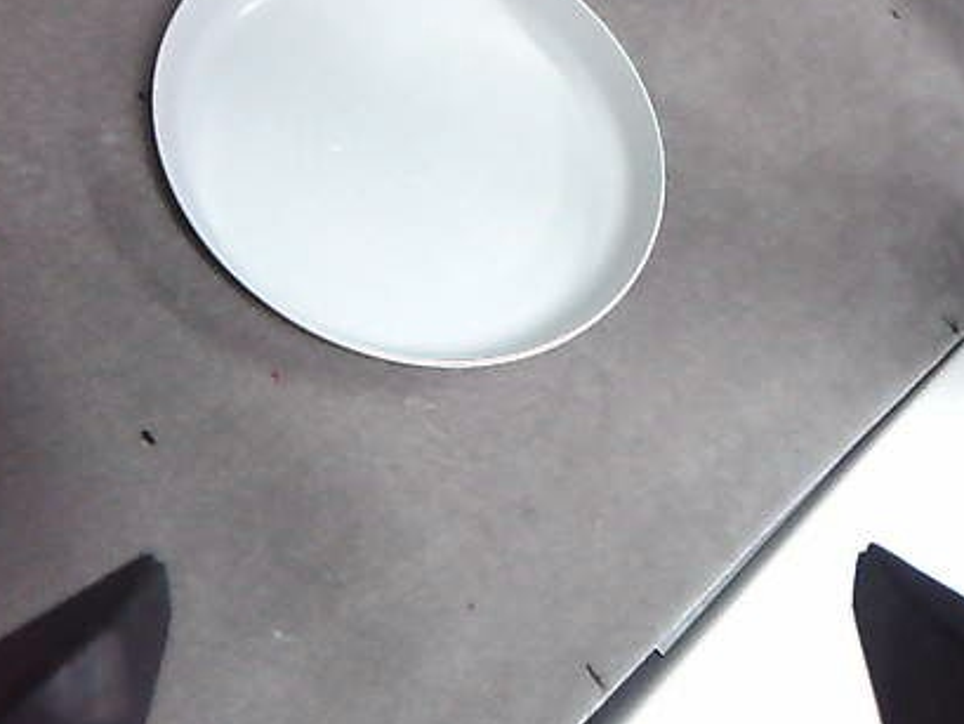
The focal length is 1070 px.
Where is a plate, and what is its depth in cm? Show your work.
Pixel: (411, 145)
Opposite edges: (171, 21), (645, 258)
Apparent size = √((645 − 171)² + (258 − 21)²) = 530 px
Actual size ≈ 18.6 cm
Depth = focal length × actual size ÷ apparent size = 1070 × 18.6 ÷ 530 = 37.6 cm
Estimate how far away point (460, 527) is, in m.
0.347
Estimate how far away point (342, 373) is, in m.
0.354
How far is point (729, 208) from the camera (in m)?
0.434
